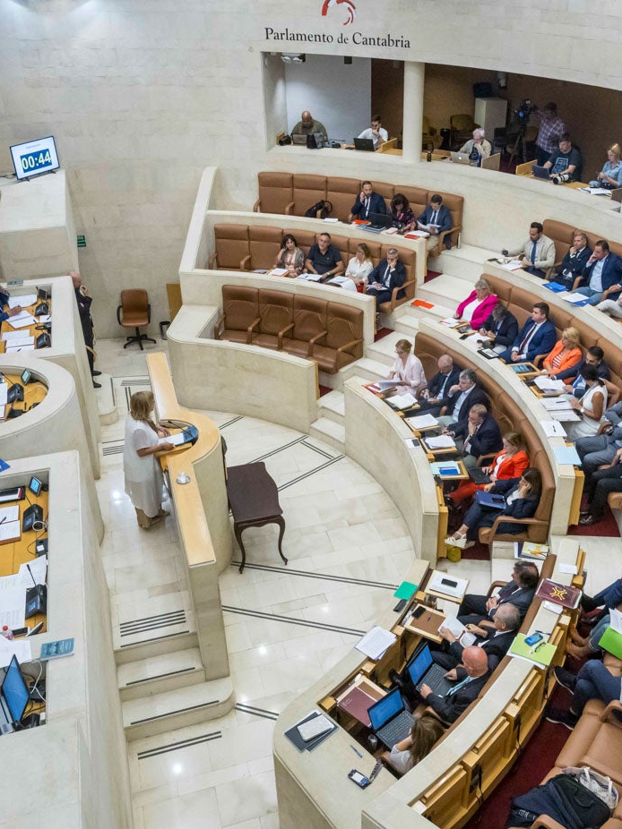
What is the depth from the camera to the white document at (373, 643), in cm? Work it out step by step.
Edges: (387, 629), (365, 656)
Real size across the view ≈ 24.6 cm
Apparent size = √((387 - 365)² + (656 - 629)²) = 35 px
Focal length ≈ 800 px
Depth = focal length · real size / apparent size = 800 · 24.6 / 35 = 562.3 cm
